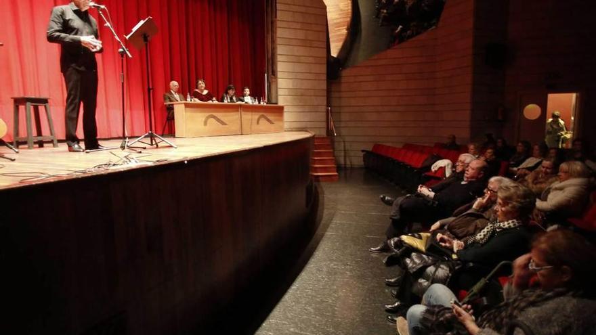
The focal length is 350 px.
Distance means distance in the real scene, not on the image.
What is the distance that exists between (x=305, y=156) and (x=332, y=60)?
6.54 metres

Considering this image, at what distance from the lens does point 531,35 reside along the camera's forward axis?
26.4 ft

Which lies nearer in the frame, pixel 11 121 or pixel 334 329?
pixel 334 329

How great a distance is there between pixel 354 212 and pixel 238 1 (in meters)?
6.39

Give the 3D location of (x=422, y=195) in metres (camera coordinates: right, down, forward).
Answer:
(1.21, 0.27, 3.36)

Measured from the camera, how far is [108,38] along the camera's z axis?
570 centimetres

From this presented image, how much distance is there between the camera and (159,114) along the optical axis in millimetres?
6820

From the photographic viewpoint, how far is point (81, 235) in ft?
4.44

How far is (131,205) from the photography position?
5.22 feet

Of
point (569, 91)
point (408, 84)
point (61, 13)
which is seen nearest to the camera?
point (61, 13)

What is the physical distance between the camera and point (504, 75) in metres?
8.38

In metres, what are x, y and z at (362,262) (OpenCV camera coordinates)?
(0.60, 0.89, 3.24)

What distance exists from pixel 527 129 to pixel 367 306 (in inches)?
308

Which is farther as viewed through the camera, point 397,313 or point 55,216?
point 397,313

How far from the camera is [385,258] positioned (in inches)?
132

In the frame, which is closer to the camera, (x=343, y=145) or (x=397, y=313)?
(x=397, y=313)

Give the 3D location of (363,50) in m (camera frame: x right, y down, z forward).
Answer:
(2.08, -3.74, 11.12)

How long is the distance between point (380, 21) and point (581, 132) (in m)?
6.17

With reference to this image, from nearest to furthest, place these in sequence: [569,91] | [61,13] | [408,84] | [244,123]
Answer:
[61,13] → [244,123] → [569,91] → [408,84]

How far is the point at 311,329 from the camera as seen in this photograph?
222cm

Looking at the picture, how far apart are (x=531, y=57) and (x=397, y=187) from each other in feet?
15.5

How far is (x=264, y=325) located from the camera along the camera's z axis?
2.29 m

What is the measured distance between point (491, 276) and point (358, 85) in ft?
30.0
